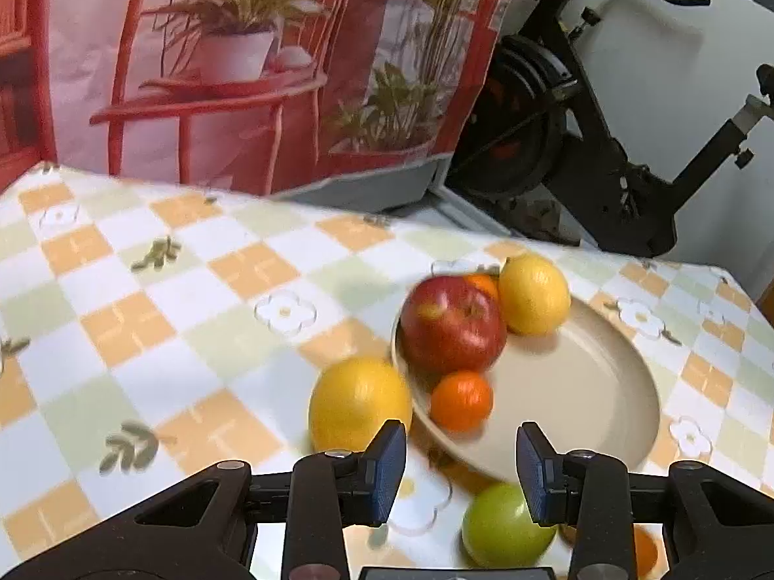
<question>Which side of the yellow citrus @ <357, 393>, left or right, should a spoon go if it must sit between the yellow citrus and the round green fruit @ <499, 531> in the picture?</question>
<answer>Right</answer>
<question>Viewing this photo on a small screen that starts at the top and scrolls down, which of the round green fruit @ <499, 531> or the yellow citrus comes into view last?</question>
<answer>The round green fruit</answer>
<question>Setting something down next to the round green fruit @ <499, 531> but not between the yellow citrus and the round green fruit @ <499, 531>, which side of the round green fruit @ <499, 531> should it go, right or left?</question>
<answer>Right</answer>
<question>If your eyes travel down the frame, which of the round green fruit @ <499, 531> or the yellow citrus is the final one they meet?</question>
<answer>The round green fruit</answer>
